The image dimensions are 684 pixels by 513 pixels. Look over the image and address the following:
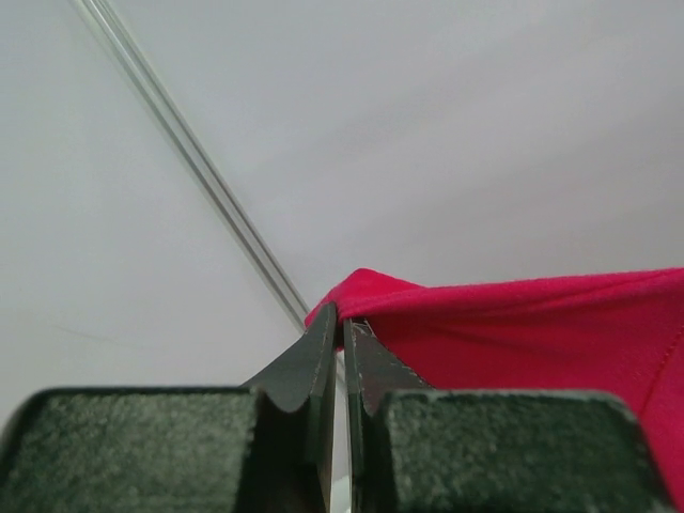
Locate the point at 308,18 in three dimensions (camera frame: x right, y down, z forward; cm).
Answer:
(-4.6, -31.2, 53.1)

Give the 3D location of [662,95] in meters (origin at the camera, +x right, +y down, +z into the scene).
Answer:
(0.380, -0.200, 0.495)

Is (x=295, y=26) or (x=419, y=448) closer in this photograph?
(x=419, y=448)

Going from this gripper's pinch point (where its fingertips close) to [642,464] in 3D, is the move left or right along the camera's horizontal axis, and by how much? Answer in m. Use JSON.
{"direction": "right", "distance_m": 0.024}

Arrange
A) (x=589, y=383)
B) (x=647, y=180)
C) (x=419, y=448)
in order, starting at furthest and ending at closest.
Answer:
1. (x=647, y=180)
2. (x=589, y=383)
3. (x=419, y=448)

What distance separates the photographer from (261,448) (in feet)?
0.116

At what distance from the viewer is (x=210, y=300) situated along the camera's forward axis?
59.4 centimetres

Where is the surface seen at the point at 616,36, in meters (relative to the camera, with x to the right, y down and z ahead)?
(0.313, -0.260, 0.476)

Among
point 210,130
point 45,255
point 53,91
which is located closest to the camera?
point 45,255

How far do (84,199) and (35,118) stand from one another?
0.329ft

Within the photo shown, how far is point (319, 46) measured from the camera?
545 millimetres

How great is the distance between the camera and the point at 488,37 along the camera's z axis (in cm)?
50.2

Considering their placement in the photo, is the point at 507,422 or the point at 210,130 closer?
the point at 507,422

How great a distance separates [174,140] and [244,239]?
0.181 metres

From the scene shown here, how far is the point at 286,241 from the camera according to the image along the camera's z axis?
712 millimetres

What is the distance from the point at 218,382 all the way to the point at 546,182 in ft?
1.733

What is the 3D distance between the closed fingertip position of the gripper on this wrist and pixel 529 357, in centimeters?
9.2

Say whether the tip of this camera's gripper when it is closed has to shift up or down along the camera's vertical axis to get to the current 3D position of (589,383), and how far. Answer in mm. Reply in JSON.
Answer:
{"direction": "down", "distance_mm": 37}

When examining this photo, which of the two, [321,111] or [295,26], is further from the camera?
[321,111]

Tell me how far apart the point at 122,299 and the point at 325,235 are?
12.45 inches

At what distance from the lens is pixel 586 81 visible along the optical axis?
50.4cm

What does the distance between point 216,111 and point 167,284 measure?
26.5 cm

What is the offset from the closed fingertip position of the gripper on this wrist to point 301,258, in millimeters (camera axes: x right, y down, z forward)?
(-71, -26, 574)

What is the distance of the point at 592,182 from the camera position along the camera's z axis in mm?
562

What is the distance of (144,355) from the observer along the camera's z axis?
50.3cm

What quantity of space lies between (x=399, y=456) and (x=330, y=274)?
0.699 metres

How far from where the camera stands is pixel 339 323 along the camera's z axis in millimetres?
125
